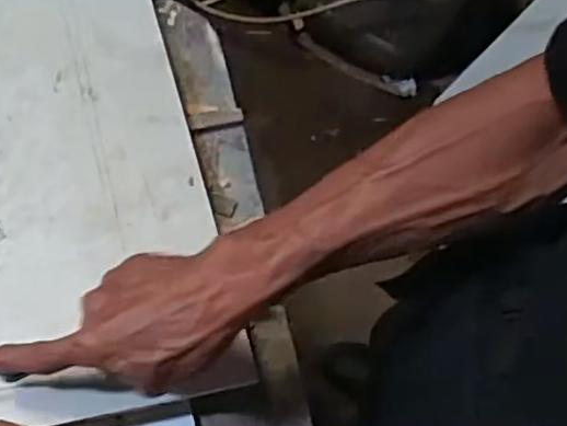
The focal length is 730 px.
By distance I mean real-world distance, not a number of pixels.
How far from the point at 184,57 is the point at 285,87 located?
80.7cm

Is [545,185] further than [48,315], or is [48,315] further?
[48,315]

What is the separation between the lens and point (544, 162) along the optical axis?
1.300ft

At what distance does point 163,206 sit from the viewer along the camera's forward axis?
0.548 m

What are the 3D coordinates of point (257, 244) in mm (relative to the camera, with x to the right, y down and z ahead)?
(-15, 18, 401)

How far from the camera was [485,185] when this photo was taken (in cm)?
39.3

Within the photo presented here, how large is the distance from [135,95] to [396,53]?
89.0 cm

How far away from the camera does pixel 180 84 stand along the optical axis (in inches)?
24.62

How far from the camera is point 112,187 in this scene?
55.1 cm

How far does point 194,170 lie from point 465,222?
237 millimetres

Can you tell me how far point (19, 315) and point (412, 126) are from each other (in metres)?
0.298

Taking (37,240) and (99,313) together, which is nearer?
(99,313)

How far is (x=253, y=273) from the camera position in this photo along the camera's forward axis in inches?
15.52

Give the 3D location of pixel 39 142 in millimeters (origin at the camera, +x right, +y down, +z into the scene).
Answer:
(-189, -54, 554)

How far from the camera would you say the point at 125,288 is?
1.355ft

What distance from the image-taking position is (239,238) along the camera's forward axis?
1.338 feet

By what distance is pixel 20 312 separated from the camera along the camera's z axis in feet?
1.649

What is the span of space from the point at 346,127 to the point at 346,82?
8.6 centimetres

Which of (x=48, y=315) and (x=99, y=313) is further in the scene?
(x=48, y=315)

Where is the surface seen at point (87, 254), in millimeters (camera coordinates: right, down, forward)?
(-146, 31, 526)

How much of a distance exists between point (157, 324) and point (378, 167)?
0.147 metres
